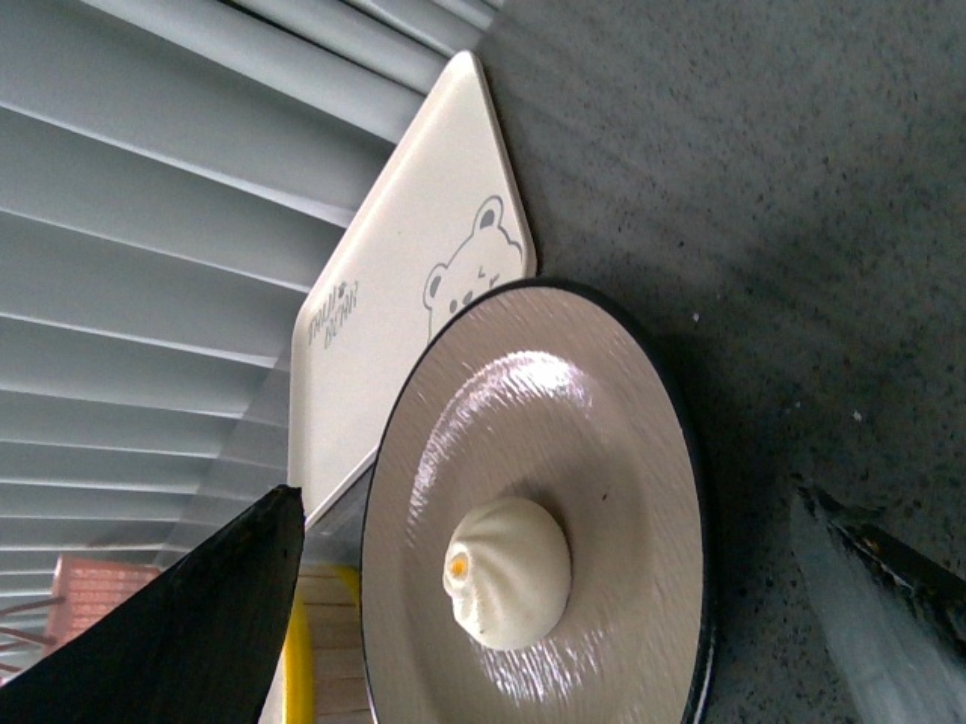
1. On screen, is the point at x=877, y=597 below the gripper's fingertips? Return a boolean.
true
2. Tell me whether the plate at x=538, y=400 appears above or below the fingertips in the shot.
above
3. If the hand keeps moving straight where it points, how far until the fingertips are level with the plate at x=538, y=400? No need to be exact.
around 15 cm
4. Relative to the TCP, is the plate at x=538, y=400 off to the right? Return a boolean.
true
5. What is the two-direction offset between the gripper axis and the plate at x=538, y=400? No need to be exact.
right by 2 cm, down by 8 cm
